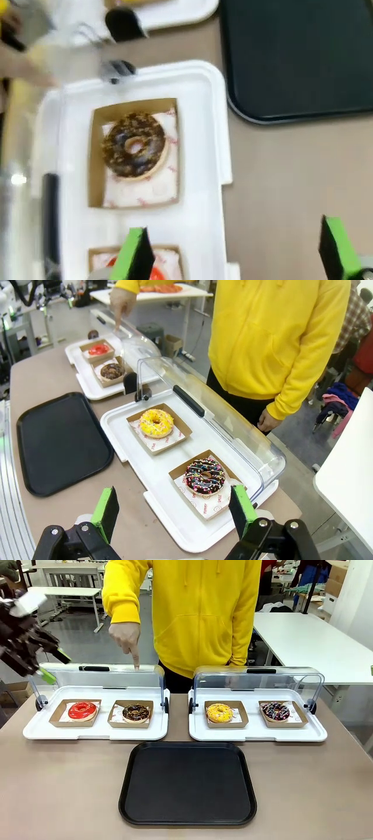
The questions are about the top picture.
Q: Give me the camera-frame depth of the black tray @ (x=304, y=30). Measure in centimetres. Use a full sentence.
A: The black tray @ (x=304, y=30) has a depth from the camera of 44.0 centimetres.
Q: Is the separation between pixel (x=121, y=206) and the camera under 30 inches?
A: Yep.
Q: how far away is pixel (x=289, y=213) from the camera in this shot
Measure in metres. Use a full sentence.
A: Pixel (x=289, y=213) appears at a camera distance of 0.377 metres.
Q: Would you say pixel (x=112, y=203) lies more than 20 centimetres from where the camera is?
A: Yep.
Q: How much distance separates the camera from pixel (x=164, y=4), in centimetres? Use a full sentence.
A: From the viewpoint of this photo, pixel (x=164, y=4) is 49.9 centimetres away.
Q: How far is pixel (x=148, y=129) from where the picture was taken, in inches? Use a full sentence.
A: In this image, the depth of pixel (x=148, y=129) is roughly 16.2 inches.
